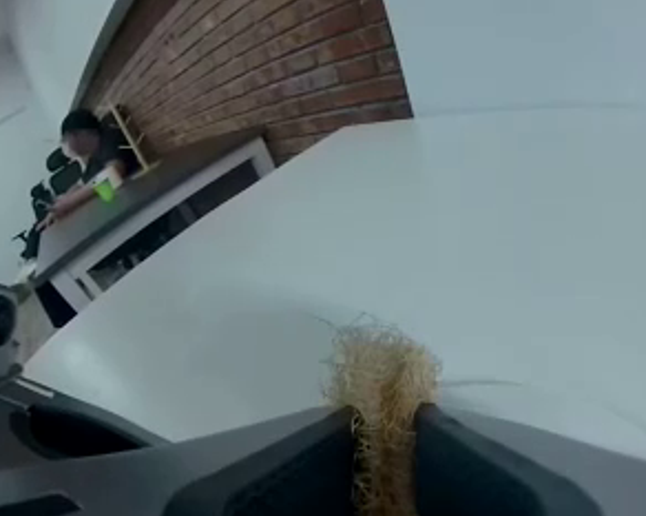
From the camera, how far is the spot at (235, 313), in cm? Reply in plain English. Measured from the camera, the spot at (235, 313) is 24.9cm away.
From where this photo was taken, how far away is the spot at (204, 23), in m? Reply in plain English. In this image, the depth of the spot at (204, 23) is roughly 0.955m.
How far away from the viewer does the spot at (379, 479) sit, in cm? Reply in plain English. The distance from the camera to the spot at (379, 479) is 9.9cm.
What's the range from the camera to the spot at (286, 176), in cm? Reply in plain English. From the viewpoint of this photo, the spot at (286, 176) is 46.5cm away.
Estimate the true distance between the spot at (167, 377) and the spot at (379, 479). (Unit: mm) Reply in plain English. The spot at (167, 377) and the spot at (379, 479) sit about 173mm from each other.
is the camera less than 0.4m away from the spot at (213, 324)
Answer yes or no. Yes
